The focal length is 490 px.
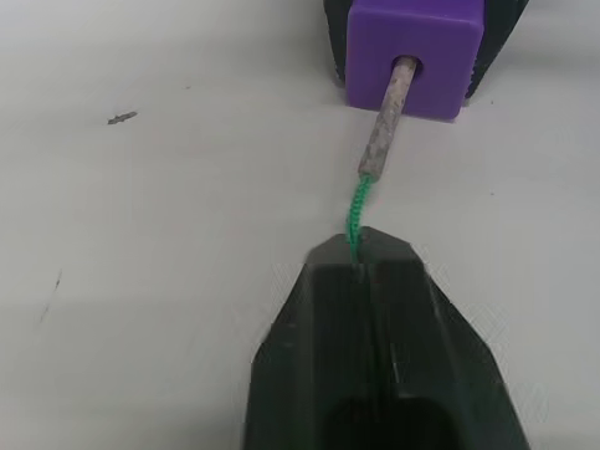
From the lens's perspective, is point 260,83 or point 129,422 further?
point 260,83

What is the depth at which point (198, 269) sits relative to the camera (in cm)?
10.3

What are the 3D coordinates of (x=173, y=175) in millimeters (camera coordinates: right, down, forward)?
(-30, -12, 116)

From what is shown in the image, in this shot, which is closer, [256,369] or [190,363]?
[256,369]

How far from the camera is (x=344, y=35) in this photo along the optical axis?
0.392ft

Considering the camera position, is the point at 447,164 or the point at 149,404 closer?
the point at 149,404

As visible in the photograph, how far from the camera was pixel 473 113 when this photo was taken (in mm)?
125

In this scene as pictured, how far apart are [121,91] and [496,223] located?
10.2 centimetres

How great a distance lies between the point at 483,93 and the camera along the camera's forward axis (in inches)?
5.05

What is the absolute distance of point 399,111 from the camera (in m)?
0.11

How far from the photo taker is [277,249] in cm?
10.4

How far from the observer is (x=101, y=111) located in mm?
129

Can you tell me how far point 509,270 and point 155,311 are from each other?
0.07 m

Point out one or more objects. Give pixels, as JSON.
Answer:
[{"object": "green lace", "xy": [354, 210]}]

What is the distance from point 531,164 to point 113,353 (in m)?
0.10

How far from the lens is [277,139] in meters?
0.12

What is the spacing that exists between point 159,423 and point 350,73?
0.281ft

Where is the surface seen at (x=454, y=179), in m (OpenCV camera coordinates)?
(0.036, -0.011, 0.113)
